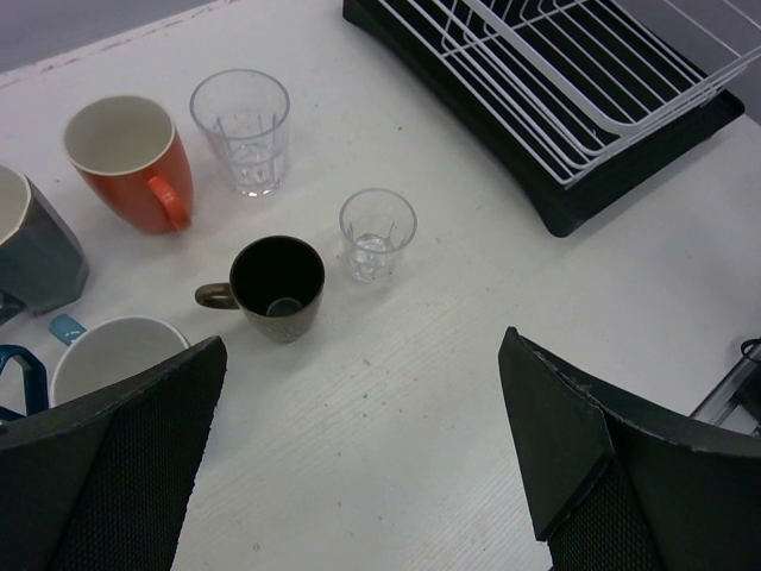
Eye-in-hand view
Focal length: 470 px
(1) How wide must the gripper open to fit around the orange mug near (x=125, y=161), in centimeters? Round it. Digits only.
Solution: 7
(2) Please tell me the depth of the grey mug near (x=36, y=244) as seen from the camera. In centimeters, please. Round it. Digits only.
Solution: 32
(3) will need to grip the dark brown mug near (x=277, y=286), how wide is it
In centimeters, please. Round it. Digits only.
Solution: 7
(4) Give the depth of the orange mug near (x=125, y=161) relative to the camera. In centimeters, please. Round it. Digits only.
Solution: 38
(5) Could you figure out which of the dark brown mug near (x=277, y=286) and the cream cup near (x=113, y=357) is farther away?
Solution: dark brown mug
